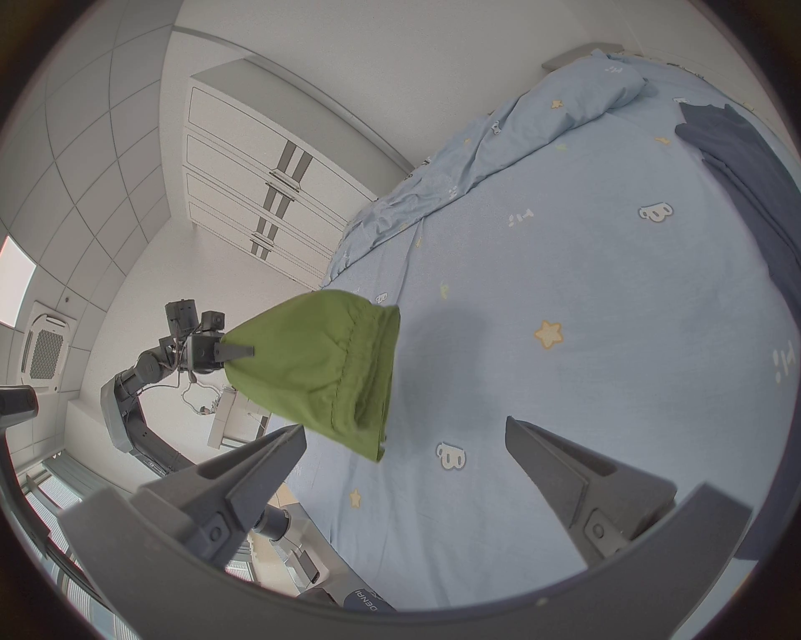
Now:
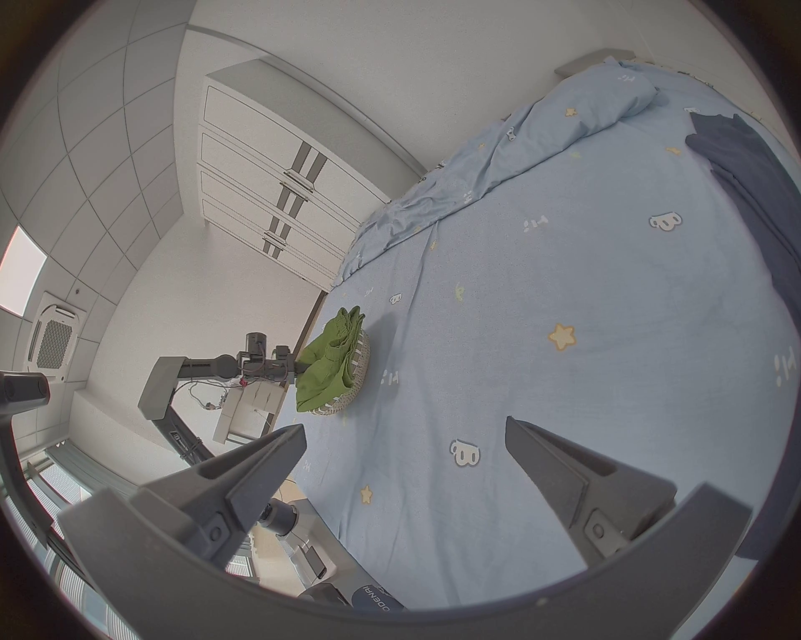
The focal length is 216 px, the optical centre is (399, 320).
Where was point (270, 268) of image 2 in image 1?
[258, 269]
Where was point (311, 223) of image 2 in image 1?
[298, 223]
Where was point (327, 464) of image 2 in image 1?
[317, 468]
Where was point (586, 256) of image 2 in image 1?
[573, 249]
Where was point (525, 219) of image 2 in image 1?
[510, 214]
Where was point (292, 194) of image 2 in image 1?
[278, 194]
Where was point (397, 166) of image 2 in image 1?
[384, 164]
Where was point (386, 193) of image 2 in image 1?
[373, 191]
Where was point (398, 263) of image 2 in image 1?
[384, 261]
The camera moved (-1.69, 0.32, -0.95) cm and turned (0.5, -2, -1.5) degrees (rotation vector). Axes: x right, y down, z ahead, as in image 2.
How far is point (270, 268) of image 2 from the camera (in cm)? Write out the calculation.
Same point in image 1: (258, 269)
Lens distortion: too large to triangulate
Depth ≈ 259.3 cm
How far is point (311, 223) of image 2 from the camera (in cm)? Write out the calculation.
Same point in image 1: (298, 223)
Lens distortion: too large to triangulate
Depth ≈ 158.1 cm
